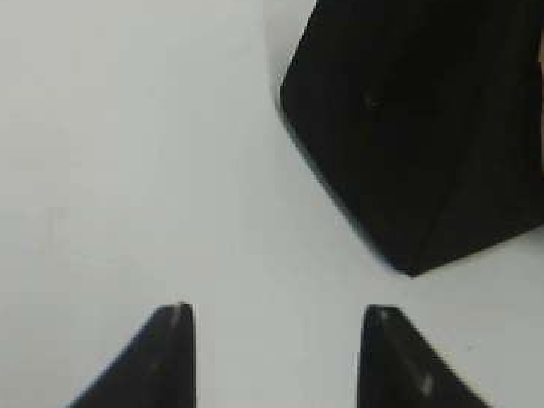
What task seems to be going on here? It isn't clear, since the gripper is open over a pale surface and isn't visibly holding anything.
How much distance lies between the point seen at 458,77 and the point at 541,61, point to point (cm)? 3.5 cm
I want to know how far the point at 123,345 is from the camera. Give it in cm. 36.0 cm
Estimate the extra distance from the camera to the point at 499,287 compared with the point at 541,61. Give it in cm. 9.0 cm
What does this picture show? A plain, pale surface is seen from a gripper's camera, with two dark gripper fingers at the bottom edge and a black, angular object at the upper right.
